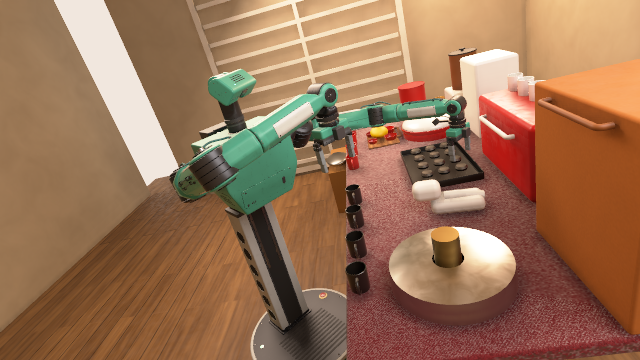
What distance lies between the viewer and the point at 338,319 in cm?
180.2

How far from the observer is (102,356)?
7.865 ft

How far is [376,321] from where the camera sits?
3.668ft

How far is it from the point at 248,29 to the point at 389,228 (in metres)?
3.035

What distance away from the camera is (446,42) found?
368.5 cm

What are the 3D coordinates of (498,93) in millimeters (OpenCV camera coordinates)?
(893, -433, 1778)

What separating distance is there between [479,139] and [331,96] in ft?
4.957

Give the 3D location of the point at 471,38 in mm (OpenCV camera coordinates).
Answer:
(1557, -1454, 3654)

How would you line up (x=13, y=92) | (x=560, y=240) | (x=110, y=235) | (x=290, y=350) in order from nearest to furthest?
(x=560, y=240), (x=290, y=350), (x=13, y=92), (x=110, y=235)

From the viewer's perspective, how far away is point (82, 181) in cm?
410.8

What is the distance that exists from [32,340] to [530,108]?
3.698 metres

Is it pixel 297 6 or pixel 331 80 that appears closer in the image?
pixel 297 6

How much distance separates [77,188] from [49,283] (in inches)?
42.12

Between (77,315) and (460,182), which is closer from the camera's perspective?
(460,182)

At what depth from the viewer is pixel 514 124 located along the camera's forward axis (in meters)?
1.453

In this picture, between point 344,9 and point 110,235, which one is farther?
point 110,235

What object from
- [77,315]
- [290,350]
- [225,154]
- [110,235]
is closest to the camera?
[225,154]

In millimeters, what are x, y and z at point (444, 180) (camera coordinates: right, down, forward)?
(611, 2, 1747)

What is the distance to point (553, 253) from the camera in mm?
1186

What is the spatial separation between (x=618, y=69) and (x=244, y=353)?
2165 millimetres

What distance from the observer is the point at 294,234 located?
3193 millimetres

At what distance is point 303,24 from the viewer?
12.151ft

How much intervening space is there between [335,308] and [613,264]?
127.7cm
